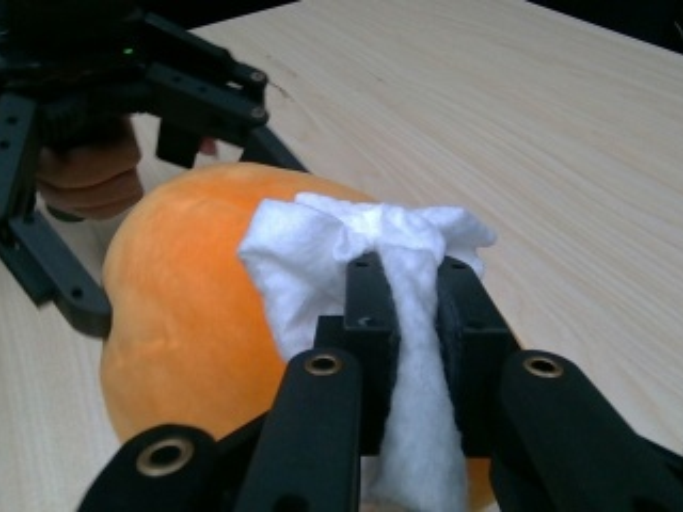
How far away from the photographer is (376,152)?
336 millimetres

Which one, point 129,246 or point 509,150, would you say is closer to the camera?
point 129,246

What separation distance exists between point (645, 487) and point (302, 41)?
0.51 meters

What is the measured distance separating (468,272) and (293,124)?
30.1cm

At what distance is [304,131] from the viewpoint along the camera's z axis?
360 millimetres

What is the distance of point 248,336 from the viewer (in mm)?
99

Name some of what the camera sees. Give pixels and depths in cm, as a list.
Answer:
- white wipe (368,227): 10.4 cm

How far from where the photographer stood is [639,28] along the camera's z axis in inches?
54.51

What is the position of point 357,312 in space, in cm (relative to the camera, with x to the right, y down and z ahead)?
(0.3, 0.9, 7.7)

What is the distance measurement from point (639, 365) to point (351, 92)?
11.83 inches

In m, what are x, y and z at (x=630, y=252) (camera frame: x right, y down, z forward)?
(0.163, -0.002, 0.255)

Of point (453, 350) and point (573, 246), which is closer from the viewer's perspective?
point (453, 350)

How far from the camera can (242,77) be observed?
0.21 m

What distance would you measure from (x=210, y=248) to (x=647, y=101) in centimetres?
39.9

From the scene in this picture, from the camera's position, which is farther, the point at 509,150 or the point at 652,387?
the point at 509,150

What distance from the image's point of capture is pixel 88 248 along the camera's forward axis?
283 millimetres

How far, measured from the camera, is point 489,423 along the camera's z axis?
71 millimetres

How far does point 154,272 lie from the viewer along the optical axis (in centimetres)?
11.3
